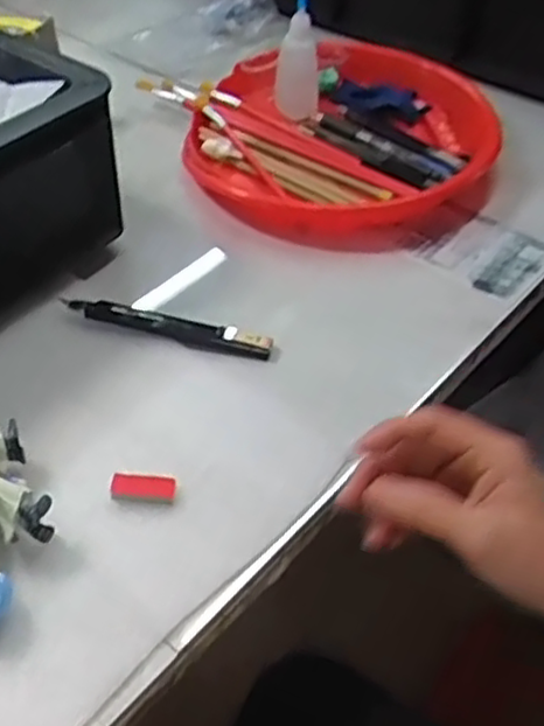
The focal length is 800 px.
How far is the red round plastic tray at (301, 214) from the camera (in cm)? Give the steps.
Edges: (183, 143), (503, 143)
Real span across the line of sight: about 25.9 cm
Span in the image = 503 - 183 = 320 px
Depth = focal length * real span / span in the image = 800 * 25.9 / 320 = 64.8 cm
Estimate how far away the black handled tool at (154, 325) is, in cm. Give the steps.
Edges: (67, 307), (272, 349)
Real span across the line of sight: about 13.5 cm
Span in the image = sqrt((272 - 67)^2 + (349 - 307)^2) = 209 px
Depth = focal length * real span / span in the image = 800 * 13.5 / 209 = 51.7 cm
